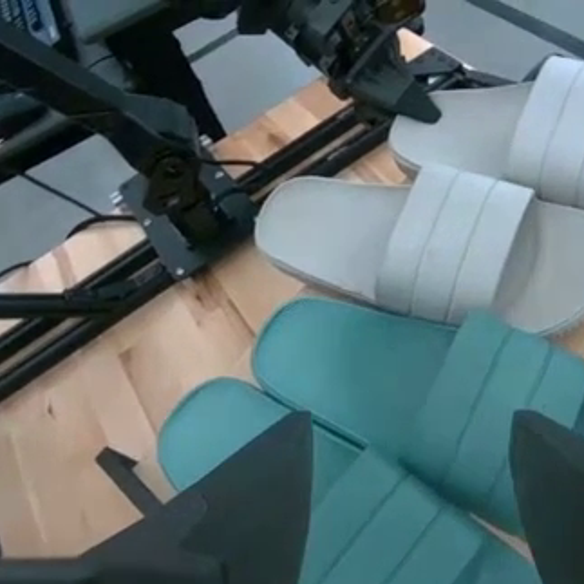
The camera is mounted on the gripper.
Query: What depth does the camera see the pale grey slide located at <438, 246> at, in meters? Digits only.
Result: 0.356
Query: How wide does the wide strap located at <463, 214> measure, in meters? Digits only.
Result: 0.071
